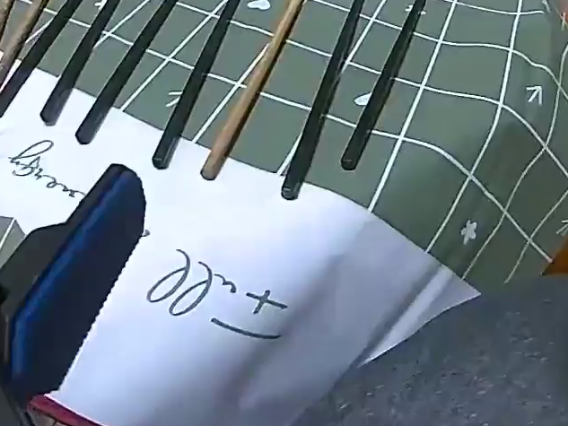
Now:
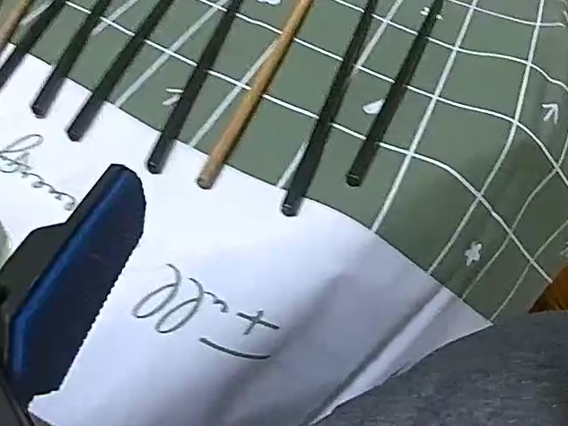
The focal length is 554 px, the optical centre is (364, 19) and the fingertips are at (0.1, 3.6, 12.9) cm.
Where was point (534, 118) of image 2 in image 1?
[519, 101]
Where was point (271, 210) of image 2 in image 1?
[272, 195]
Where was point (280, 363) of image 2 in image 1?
[290, 343]
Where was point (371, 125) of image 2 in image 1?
[362, 114]
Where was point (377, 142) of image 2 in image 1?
[369, 129]
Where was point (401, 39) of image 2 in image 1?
[387, 35]
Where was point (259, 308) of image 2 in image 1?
[266, 287]
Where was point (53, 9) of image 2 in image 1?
[56, 26]
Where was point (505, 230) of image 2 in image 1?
[499, 209]
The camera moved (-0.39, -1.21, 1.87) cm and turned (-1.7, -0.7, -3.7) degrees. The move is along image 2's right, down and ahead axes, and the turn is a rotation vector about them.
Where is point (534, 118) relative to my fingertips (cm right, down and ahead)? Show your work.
Match in image 1: (519, 101)
Lens distortion: too large to triangulate
Depth: about 31.2 cm
Right of the camera: about 10.0 cm
Down from the camera: about 5.9 cm
Offset = (right, down, depth) - fingertips = (10.0, 5.9, 31.2) - (0.1, 3.6, 12.9) = (9.9, 2.3, 18.3) cm
Would the fingertips close on that exact spot? no
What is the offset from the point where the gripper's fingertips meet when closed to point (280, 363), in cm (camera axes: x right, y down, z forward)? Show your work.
Match in image 1: (290, 343)
Lens distortion: too large to triangulate
Depth: about 21.0 cm
Right of the camera: about -3.7 cm
Down from the camera: about 15.4 cm
Offset = (right, down, depth) - fingertips = (-3.7, 15.4, 21.0) - (0.1, 3.6, 12.9) = (-3.8, 11.8, 8.1) cm
Would the fingertips close on that exact spot? no
